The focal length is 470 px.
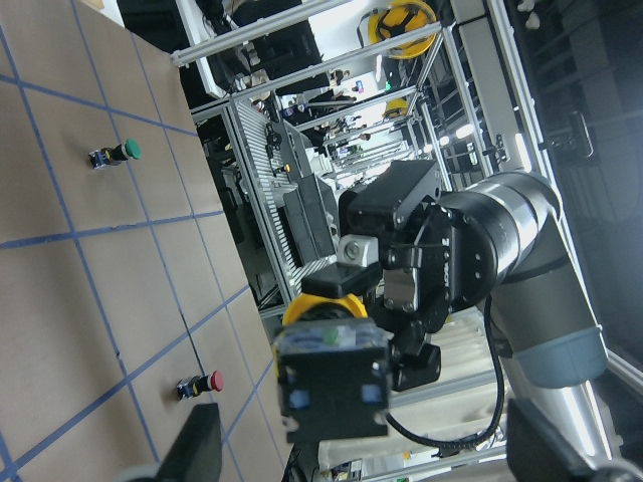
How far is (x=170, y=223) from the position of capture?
1.039 m

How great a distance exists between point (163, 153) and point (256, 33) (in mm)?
453

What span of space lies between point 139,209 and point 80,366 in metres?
0.371

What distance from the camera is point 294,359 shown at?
0.626ft

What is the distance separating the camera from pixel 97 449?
0.624 m

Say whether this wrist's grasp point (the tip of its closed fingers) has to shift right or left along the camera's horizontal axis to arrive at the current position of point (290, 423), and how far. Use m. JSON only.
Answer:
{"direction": "left", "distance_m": 0.027}

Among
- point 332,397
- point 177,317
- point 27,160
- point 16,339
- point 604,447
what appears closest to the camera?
point 332,397

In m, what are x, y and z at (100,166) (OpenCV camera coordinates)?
(-0.392, -0.135, 0.817)

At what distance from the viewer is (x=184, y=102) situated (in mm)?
1361

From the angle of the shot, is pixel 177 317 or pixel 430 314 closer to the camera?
pixel 430 314

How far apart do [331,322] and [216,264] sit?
1066 mm

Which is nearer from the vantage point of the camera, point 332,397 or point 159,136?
point 332,397

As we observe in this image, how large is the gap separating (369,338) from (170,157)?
1065mm

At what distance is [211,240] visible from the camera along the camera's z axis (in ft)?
4.095

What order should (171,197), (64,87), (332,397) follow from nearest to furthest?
(332,397), (64,87), (171,197)

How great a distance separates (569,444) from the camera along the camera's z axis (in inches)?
4.55

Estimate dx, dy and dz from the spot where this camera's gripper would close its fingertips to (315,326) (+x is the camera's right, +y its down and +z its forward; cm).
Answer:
(-1.6, -2.0, 4.7)

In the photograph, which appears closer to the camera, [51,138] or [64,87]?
[51,138]

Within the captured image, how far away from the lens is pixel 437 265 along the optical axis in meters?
0.288

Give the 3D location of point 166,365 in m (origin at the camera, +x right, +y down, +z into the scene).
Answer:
(-0.287, 0.222, 0.847)

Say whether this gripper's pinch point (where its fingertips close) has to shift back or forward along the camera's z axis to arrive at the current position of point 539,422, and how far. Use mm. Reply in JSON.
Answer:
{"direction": "back", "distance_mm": 33}

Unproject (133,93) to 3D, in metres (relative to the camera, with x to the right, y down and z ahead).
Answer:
(-0.432, -0.337, 1.053)

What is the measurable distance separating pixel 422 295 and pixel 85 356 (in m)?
0.556

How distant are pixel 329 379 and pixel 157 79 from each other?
1.205 meters

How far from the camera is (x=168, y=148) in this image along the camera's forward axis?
1152 mm

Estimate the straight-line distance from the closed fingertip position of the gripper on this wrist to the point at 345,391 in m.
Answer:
0.036

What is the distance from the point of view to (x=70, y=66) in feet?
2.745
